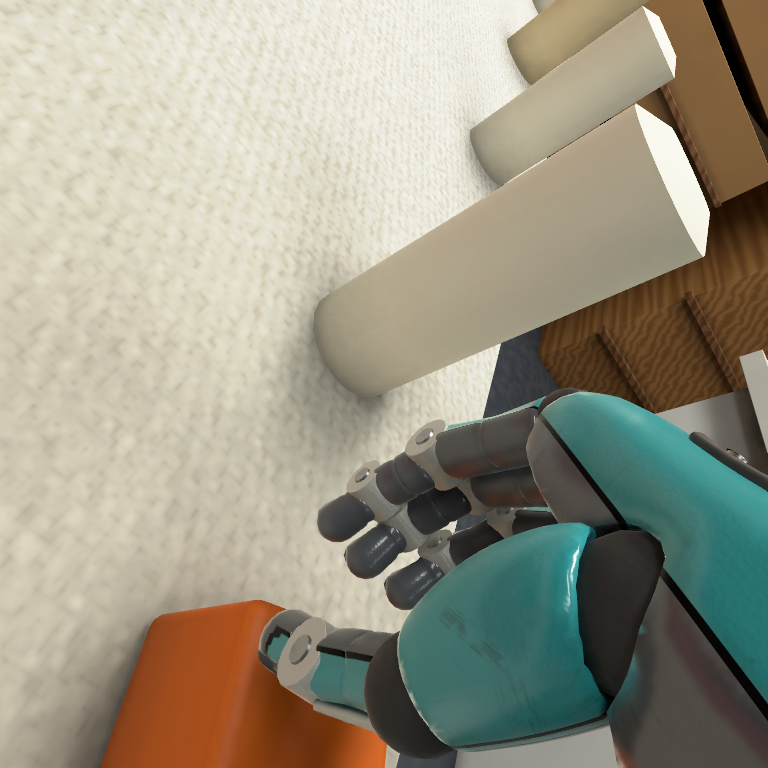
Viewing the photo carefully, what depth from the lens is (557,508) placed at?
0.224ft

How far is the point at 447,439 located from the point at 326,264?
0.180 m

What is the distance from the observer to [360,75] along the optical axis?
362 mm

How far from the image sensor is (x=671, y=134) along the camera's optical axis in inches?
6.49

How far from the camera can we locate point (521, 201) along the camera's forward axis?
7.16 inches

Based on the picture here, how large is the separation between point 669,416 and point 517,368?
0.745 meters

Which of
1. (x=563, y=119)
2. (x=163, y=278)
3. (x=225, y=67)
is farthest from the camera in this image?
(x=563, y=119)

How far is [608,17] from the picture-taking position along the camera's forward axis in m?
0.671

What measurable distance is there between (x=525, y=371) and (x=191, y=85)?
2255 mm

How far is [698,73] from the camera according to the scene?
170.2 centimetres

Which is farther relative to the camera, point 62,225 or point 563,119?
point 563,119

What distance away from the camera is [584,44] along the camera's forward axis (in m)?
0.704

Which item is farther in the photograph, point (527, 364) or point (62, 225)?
point (527, 364)

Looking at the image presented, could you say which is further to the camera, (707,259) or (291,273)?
(707,259)

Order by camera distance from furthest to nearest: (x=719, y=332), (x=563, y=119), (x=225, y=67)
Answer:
(x=719, y=332), (x=563, y=119), (x=225, y=67)

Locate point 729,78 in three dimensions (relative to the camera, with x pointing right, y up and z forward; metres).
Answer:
(1.070, 0.946, 1.687)

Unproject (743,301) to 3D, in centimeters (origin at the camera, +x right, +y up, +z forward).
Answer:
(138.6, 31.8, 210.1)

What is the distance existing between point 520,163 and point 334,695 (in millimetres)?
484

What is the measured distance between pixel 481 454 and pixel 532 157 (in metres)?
0.445

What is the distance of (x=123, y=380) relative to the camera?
6.59 inches

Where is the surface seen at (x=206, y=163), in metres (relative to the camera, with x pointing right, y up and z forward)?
(-0.074, 0.091, 0.226)

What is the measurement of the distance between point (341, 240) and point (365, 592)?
0.560ft

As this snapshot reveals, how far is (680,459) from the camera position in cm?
6.2
